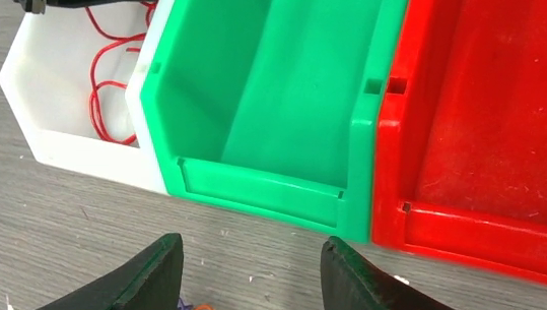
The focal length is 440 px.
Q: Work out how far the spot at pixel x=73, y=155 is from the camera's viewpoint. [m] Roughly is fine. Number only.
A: 0.29
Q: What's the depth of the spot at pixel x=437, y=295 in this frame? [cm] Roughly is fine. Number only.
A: 21
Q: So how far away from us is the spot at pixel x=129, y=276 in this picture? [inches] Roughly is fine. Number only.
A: 4
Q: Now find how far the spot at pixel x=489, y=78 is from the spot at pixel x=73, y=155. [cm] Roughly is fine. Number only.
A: 26
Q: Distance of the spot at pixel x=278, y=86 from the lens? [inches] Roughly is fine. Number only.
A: 11
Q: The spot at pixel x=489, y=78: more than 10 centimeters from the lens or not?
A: yes
